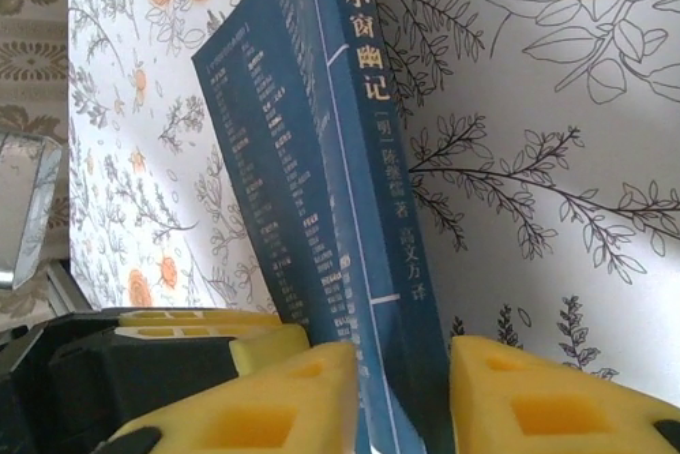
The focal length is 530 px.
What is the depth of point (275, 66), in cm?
18.0
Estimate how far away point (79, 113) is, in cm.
37.2
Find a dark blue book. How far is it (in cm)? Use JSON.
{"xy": [348, 202], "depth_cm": 10.7}
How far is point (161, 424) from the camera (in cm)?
6.4
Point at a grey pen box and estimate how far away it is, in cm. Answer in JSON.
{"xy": [6, 169], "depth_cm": 14.3}
